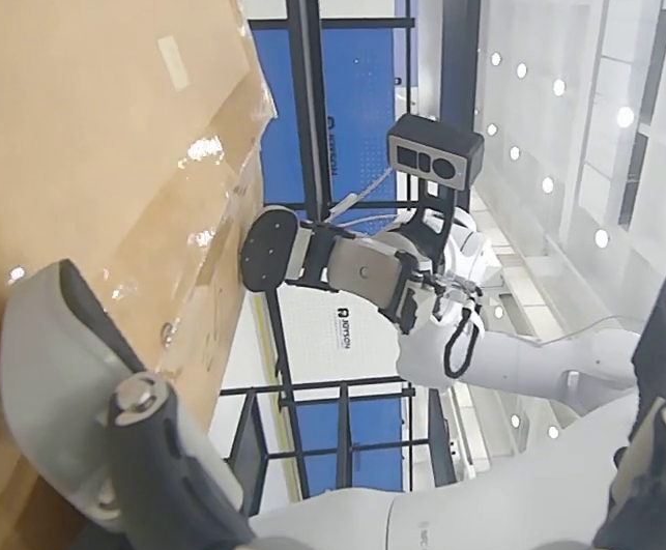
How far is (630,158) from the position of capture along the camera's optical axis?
16.343 ft

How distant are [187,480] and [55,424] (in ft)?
0.088

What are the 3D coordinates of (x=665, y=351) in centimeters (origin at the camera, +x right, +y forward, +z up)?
(6.6, 8.9, -1.6)

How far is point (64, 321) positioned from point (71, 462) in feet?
0.074

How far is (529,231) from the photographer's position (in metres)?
6.462

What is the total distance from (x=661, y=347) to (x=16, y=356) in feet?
0.385

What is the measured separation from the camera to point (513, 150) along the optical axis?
21.049 ft

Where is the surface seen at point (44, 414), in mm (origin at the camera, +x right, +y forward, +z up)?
(-46, 87, -22)

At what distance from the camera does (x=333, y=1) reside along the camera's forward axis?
2751 mm

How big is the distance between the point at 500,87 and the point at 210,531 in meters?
6.999

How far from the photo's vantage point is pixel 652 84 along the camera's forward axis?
461.5 centimetres

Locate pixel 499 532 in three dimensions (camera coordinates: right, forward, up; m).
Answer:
(0.169, 0.491, -0.265)

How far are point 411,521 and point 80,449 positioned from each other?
536 millimetres

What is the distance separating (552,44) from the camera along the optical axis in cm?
551.8

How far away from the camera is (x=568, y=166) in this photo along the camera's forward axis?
568.9 cm

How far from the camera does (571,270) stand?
591.4cm

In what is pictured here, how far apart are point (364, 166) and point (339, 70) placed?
59.5cm

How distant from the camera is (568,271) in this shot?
5.944 meters
